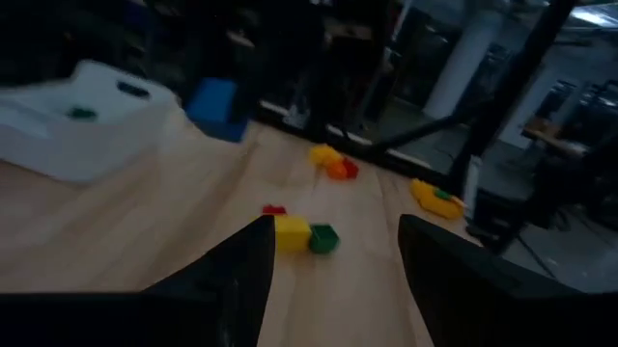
Hey, how wide's the green block @ <324, 239>? Measure in cm. Roughly is fine.
4
Of the green block @ <324, 239> and the small blue block @ <210, 101>, which is a longer way from the camera?
green block
